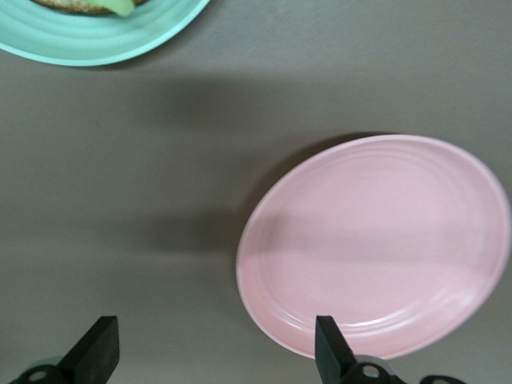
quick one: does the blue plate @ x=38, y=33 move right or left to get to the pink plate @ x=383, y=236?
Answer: right
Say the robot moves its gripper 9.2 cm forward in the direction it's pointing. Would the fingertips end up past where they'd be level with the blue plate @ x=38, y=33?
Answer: yes
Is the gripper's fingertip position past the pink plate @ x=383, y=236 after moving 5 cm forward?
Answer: no
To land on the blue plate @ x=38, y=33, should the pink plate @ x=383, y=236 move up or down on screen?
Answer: up
